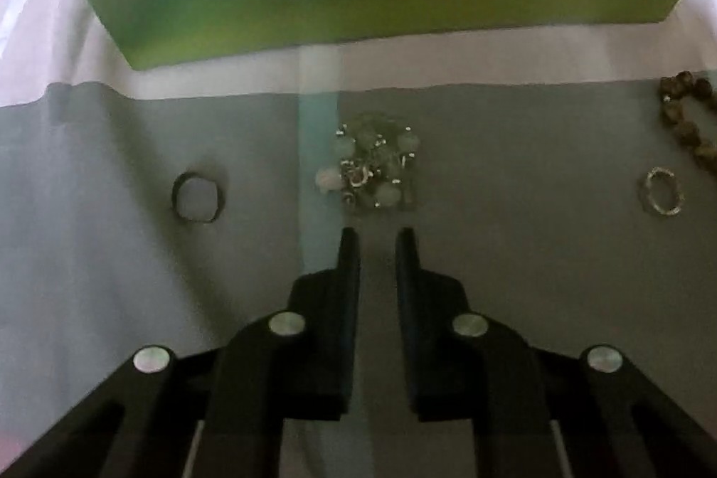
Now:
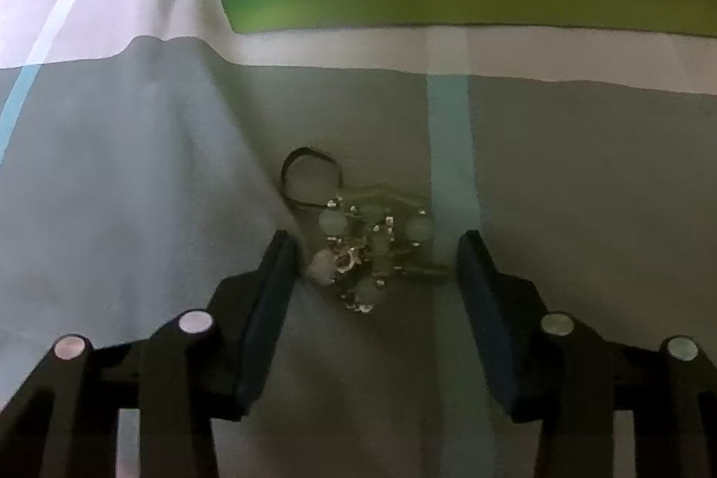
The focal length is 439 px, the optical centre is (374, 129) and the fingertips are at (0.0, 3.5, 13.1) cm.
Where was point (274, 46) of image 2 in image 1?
[166, 79]
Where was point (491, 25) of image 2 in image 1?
[363, 40]
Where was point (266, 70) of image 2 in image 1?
[158, 103]
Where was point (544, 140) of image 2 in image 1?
[410, 147]
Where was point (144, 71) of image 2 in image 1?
[56, 116]
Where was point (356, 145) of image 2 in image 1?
[235, 166]
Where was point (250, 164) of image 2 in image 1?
[144, 192]
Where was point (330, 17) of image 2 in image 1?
[214, 48]
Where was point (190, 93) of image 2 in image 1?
[93, 134]
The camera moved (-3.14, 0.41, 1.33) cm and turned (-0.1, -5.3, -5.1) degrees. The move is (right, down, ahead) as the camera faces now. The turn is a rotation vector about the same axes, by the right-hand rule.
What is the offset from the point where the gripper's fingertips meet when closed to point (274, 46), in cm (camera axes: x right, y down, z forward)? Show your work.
In image 1: (166, 79)
Lens distortion: too large to triangulate
Depth ≈ 16.4 cm
Right of the camera = (x - centre x) · depth / focal length = (274 - 374) · 16.4 / 439 = -3.7 cm
Down from the camera = (y - centre y) · depth / focal length = (46 - 129) · 16.4 / 439 = -3.1 cm
Offset = (right, down, depth) - fingertips = (-3.7, -3.1, 16.4) - (0.0, 3.5, 13.1) = (-3.7, -6.6, 3.3) cm
Would the fingertips close on that exact spot? no
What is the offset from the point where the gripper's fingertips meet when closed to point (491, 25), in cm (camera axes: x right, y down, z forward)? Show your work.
In image 1: (363, 40)
Lens distortion: too large to triangulate
Depth ≈ 16.7 cm
Right of the camera ≈ 4.7 cm
Down from the camera ≈ -4.1 cm
Offset = (right, down, depth) - fingertips = (4.7, -4.1, 16.7) - (0.0, 3.5, 13.1) = (4.7, -7.6, 3.6) cm
Would the fingertips close on that exact spot? no
